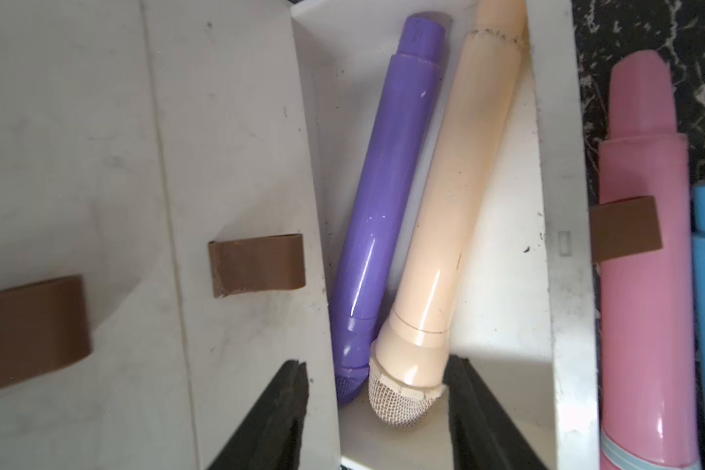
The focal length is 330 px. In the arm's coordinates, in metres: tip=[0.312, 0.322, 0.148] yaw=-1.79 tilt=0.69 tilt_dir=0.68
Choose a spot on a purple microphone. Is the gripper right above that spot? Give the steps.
Purple microphone: pixel (414, 72)
Going straight down, the gripper lands at: (490, 268)
Error right in the image ≈ -0.037 m
Error up in the image ≈ 0.109 m
Image right, in the arm's axes = (cos(yaw), sin(yaw)) = (cos(-1.79), sin(-1.79)) = (-0.217, -0.976)
Image up, in the arm's axes = (-sin(yaw), cos(yaw)) = (0.976, -0.217)
Move = error right × image right + error up × image up = -0.037 × (-0.217, -0.976) + 0.109 × (0.976, -0.217) = (0.114, 0.012) m
New position = tip + move = (0.312, 0.322) + (0.114, 0.012) = (0.426, 0.334) m
Length of the move = √(0.114² + 0.012²) = 0.115 m
Lined up (within 0.02 m)? 0.115 ≥ 0.02, so no
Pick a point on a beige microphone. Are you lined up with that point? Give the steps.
Beige microphone: pixel (411, 345)
Going straight down, the gripper lands at: (490, 268)
Error right in the image ≈ -0.030 m
Error up in the image ≈ -0.034 m
Image right, in the arm's axes = (cos(yaw), sin(yaw)) = (cos(-1.79), sin(-1.79)) = (-0.217, -0.976)
Image up, in the arm's axes = (-sin(yaw), cos(yaw)) = (0.976, -0.217)
Move = error right × image right + error up × image up = -0.030 × (-0.217, -0.976) + (-0.034) × (0.976, -0.217) = (-0.027, 0.037) m
New position = tip + move = (0.312, 0.322) + (-0.027, 0.037) = (0.285, 0.359) m
Length of the move = √((-0.027)² + 0.037²) = 0.046 m
Lined up (within 0.02 m)? 0.046 ≥ 0.02, so no
